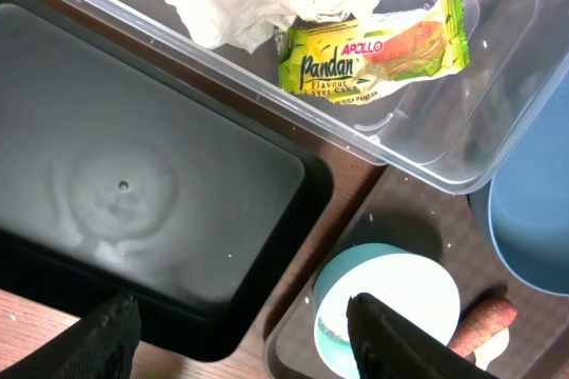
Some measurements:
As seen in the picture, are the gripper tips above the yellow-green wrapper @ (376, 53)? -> No.
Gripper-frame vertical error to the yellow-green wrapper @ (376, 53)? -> 5.3 cm up.
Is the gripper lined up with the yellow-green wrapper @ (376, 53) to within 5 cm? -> No.
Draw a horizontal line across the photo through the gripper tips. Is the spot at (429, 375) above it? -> No.
